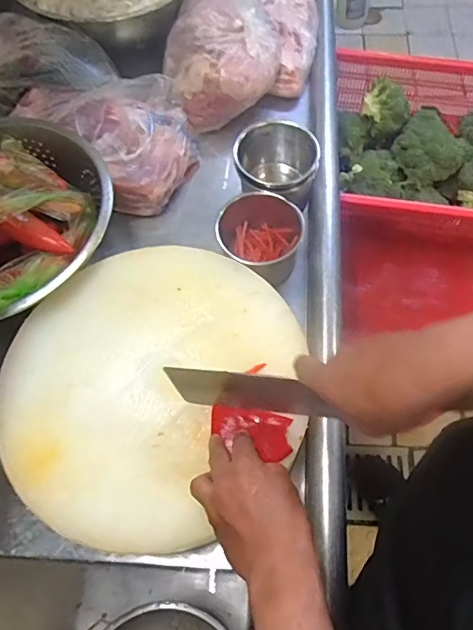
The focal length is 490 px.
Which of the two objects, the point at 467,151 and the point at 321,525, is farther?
the point at 467,151

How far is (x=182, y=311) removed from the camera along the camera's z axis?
62.3cm

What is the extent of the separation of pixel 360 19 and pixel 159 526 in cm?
214.6

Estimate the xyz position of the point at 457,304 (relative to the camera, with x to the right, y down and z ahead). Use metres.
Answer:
(0.435, -0.020, 0.947)

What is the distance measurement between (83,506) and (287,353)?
0.27 metres

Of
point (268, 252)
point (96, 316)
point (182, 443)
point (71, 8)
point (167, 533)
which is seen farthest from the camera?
point (71, 8)

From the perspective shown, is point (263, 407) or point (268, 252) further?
point (268, 252)

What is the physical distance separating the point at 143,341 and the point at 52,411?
12.8 centimetres

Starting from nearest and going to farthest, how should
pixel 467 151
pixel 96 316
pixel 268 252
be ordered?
1. pixel 96 316
2. pixel 268 252
3. pixel 467 151

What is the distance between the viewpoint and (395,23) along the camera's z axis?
6.493ft

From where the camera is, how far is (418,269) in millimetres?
972

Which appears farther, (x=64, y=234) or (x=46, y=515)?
(x=64, y=234)

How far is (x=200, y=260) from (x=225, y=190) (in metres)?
0.18

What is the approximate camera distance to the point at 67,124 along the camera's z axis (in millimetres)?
796

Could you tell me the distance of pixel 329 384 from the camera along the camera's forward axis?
428mm

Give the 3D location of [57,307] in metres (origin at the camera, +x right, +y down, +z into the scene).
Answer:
(-0.222, -0.010, 0.618)

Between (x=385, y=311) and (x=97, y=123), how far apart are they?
62.2cm

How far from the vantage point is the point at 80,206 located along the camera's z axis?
0.67m

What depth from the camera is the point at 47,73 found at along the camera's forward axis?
0.81m

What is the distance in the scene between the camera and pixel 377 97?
96.1 cm

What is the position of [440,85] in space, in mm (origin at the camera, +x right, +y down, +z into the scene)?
(430, -484, 995)

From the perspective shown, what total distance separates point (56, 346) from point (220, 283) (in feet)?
0.69

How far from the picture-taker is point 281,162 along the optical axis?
76.8 centimetres
